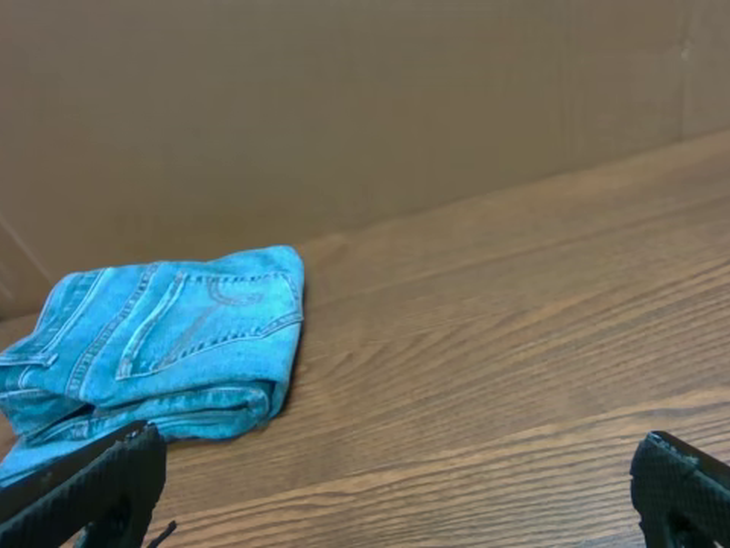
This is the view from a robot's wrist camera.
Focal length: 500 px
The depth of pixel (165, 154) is 57.4 cm.
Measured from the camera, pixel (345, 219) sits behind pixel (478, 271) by 16.0 cm.
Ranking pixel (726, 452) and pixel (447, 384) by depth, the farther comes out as pixel (447, 384).
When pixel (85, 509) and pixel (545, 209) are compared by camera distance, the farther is pixel (545, 209).
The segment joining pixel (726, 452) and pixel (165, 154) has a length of 57.7 cm.
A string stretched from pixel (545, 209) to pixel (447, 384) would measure 27.3 cm.
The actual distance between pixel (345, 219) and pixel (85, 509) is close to 55.4 cm.
